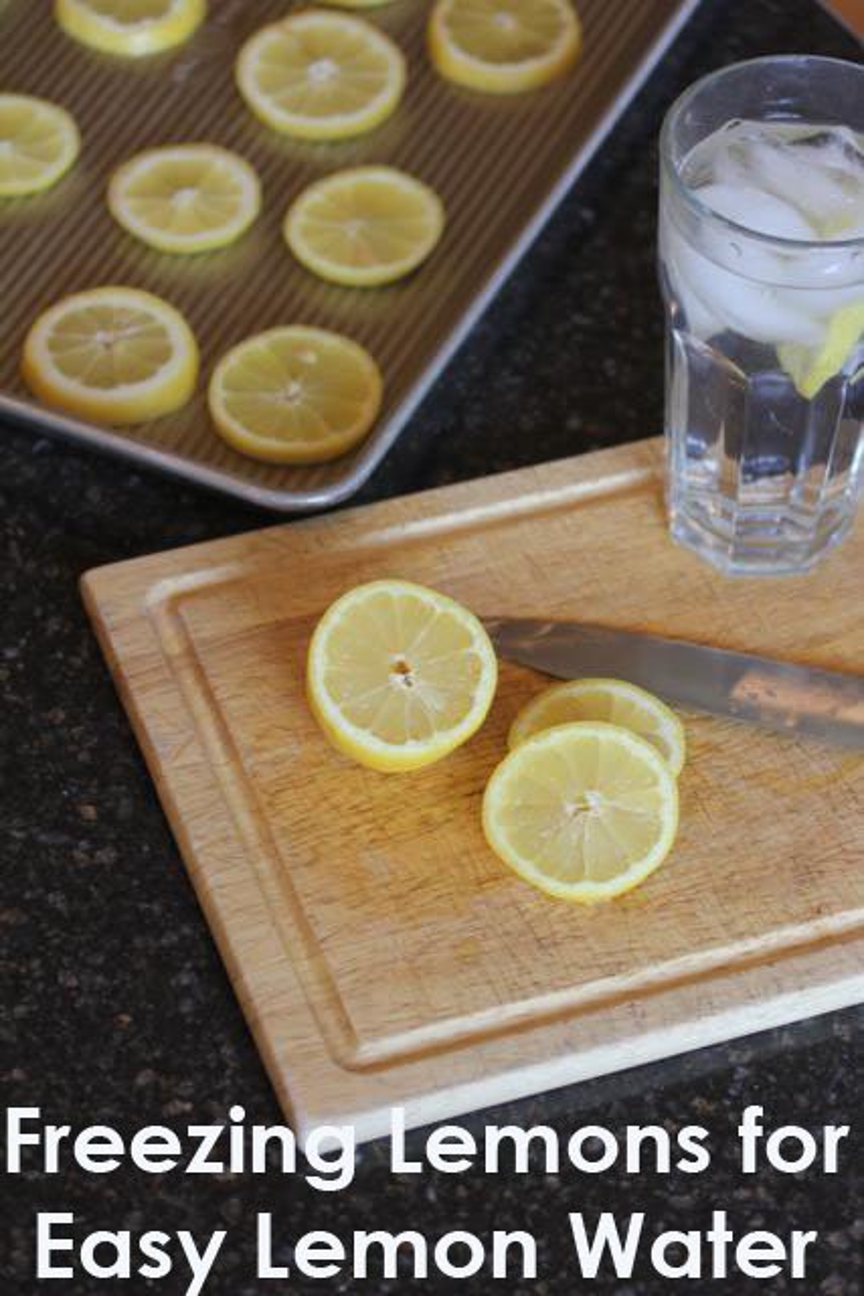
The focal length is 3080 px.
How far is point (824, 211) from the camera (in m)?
0.90
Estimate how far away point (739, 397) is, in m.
0.95
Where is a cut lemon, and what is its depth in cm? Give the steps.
Pixel: (581, 811)
Edges: (484, 819), (676, 804)
Size in pixels = √((676 − 484)² + (819 − 804)²) = 193 px
Physical size ≈ 5.6 cm
Distance from the camera = focal length × physical size ÷ size in pixels = 3080 × 5.6 ÷ 193 = 89.4 cm
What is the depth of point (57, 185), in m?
1.12
